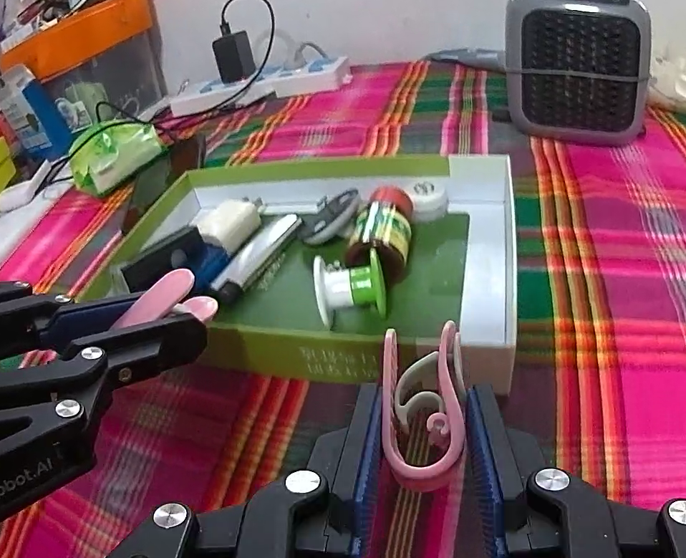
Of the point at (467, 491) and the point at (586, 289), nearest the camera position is the point at (467, 491).
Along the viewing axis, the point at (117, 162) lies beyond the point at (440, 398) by 28.0 centimeters.
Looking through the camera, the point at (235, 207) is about 29.0 centimeters away.
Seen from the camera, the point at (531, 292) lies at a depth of 21.1 centimeters.
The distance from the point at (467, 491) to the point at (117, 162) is 42.3 centimeters.
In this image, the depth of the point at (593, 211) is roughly 24.6 centimeters.
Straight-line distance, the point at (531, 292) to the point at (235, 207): 19.5 centimeters.
